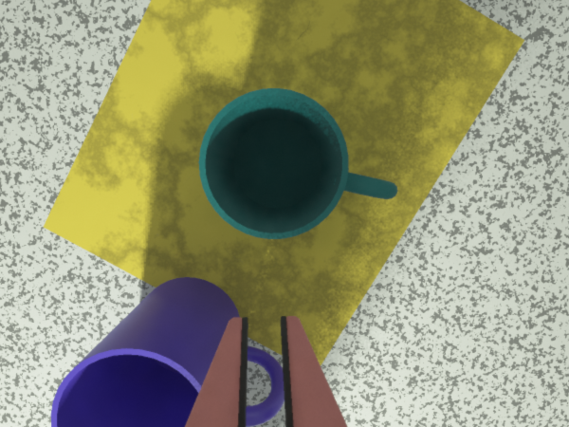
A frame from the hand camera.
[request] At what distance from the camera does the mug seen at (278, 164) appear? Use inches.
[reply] Depth: 10.2 in.
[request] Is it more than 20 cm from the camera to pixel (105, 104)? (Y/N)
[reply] Y
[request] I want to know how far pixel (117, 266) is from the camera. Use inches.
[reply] Maybe 10.8 in.
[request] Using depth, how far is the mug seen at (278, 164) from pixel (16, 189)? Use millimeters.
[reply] 200 mm
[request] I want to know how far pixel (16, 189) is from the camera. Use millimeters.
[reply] It's 265 mm away.
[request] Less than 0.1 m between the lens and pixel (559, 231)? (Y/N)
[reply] N
